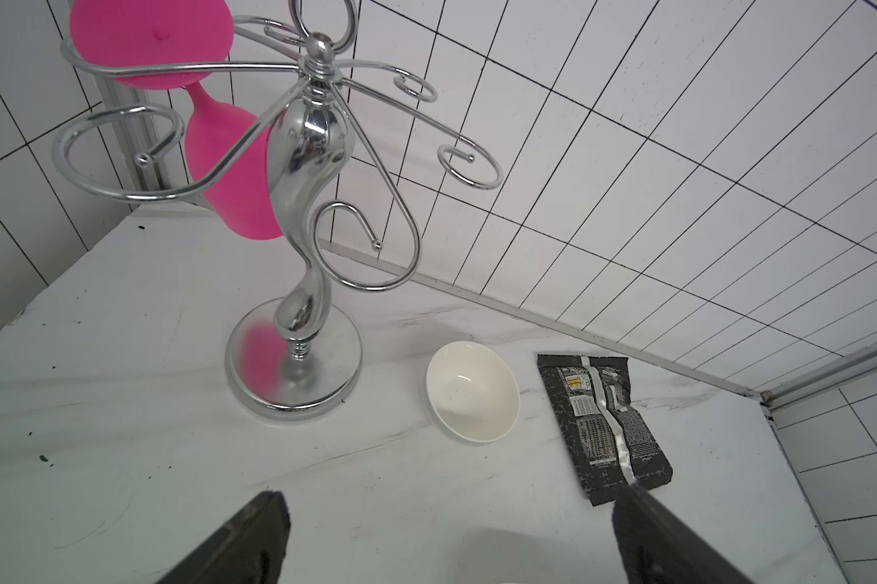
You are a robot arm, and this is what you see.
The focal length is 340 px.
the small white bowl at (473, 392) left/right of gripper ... Right
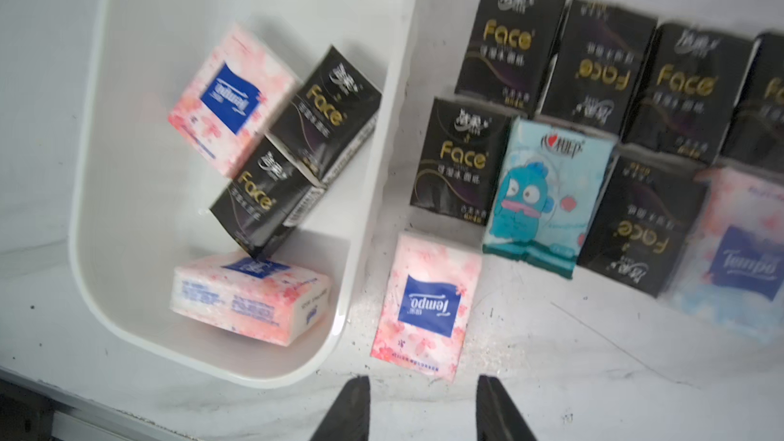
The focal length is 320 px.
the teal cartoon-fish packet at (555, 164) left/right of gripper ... Right
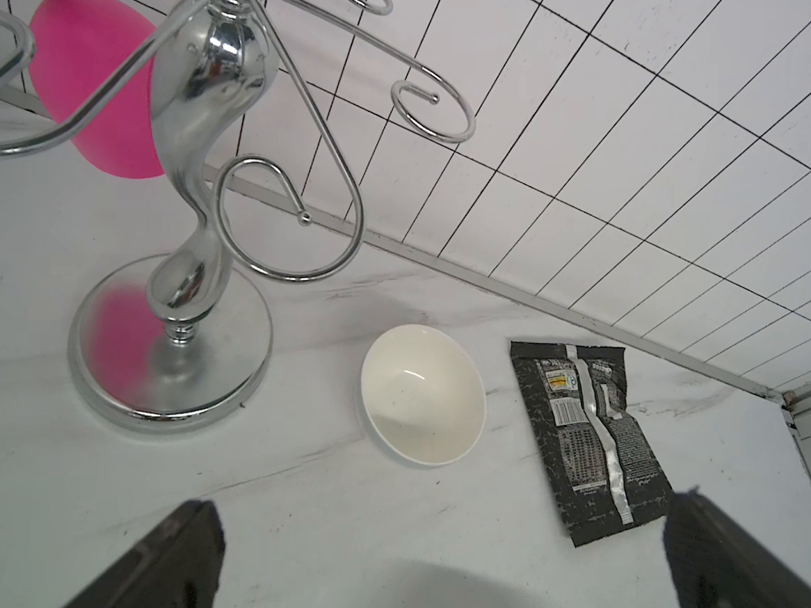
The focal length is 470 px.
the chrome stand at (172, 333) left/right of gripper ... Left
